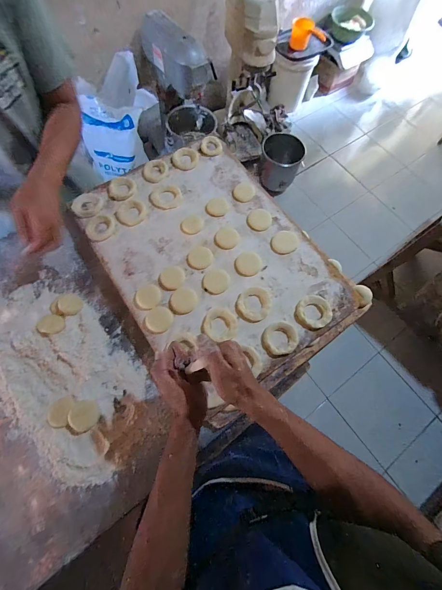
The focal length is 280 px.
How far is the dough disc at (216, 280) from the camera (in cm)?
58.0
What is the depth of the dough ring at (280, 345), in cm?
53.8
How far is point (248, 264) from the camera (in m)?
0.596
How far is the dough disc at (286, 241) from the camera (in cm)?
61.9
